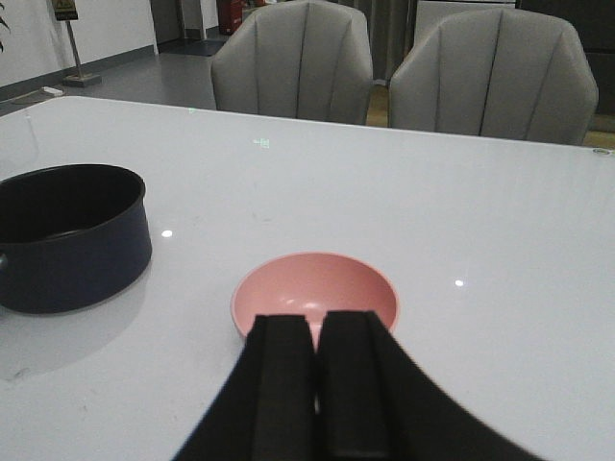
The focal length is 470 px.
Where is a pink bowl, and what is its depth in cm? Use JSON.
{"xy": [302, 283], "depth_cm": 43.3}
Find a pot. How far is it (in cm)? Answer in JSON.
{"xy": [75, 244], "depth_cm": 41.5}
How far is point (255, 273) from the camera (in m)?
0.408
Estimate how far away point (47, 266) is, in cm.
41.6
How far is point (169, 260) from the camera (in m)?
0.525
